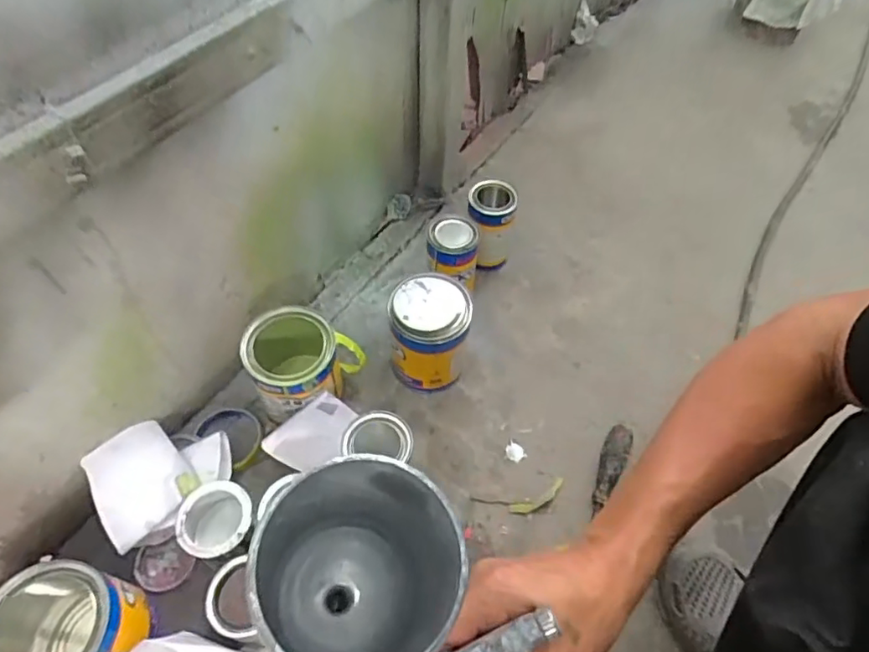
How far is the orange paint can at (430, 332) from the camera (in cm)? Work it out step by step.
Edge pixels: (430, 272), (430, 391)
True size ≈ 15.9 cm
Size in pixels = 391 − 272 = 119 px
Focal length ≈ 550 px
Depth = focal length × true size ÷ size in pixels = 550 × 15.9 ÷ 119 = 73.5 cm
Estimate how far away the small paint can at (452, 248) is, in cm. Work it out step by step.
Edge pixels: (466, 218), (466, 288)
True size ≈ 10.4 cm
Size in pixels = 288 − 218 = 70 px
Depth = focal length × true size ÷ size in pixels = 550 × 10.4 ÷ 70 = 81.7 cm
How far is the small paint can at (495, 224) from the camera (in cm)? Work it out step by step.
Edge pixels: (491, 178), (491, 270)
True size ≈ 14.3 cm
Size in pixels = 270 − 178 = 92 px
Depth = focal length × true size ÷ size in pixels = 550 × 14.3 ÷ 92 = 85.5 cm
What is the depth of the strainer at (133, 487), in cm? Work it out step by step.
Edge pixels: (101, 525), (191, 466)
True size ≈ 11.8 cm
Size in pixels = √((191 − 101)² + (525 − 466)²) = 108 px
Depth = focal length × true size ÷ size in pixels = 550 × 11.8 ÷ 108 = 60.1 cm
